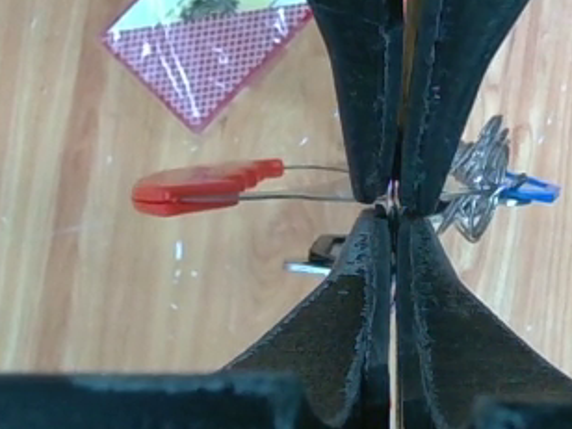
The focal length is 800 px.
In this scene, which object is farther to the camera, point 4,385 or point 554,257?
point 554,257

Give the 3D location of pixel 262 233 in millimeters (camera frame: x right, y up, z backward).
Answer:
(-10, -8, -394)

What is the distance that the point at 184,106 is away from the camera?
371mm

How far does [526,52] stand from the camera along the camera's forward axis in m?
0.38

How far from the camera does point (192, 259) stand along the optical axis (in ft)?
1.31

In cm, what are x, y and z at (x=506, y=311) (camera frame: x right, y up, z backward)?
(10.8, -4.7, -38.7)

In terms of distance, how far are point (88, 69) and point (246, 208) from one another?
10.1cm

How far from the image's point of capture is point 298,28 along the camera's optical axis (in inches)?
14.38

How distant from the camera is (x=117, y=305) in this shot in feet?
1.32

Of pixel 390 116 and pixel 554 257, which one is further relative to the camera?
pixel 554 257

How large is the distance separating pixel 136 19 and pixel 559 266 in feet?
0.76

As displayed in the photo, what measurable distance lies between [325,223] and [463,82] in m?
0.28

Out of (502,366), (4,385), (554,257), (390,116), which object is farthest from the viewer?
(554,257)

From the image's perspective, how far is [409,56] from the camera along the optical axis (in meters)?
0.11

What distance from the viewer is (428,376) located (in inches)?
3.12

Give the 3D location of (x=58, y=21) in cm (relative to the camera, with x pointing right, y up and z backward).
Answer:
(-10.8, 9.3, -39.5)

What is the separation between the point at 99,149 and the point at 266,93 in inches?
3.30

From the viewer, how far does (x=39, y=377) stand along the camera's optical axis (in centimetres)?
3.8

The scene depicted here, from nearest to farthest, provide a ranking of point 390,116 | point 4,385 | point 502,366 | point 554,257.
point 4,385
point 502,366
point 390,116
point 554,257

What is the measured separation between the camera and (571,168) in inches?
14.91

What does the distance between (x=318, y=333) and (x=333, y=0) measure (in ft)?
0.13

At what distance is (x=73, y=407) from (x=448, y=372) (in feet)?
0.17
